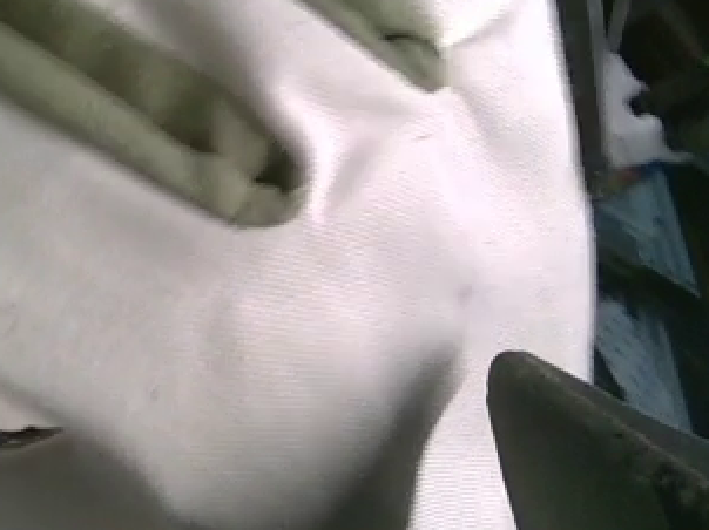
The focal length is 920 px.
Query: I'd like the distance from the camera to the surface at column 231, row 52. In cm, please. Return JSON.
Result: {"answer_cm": 11.9}
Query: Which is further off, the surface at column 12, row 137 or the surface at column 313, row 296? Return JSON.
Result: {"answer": "surface at column 313, row 296"}
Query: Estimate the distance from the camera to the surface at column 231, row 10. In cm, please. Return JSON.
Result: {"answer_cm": 11.8}
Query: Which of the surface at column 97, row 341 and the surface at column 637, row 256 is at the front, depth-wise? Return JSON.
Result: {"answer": "surface at column 97, row 341"}
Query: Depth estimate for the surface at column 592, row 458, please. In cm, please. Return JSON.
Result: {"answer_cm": 11.6}
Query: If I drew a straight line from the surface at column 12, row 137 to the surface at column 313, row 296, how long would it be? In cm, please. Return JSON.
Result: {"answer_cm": 4.6}
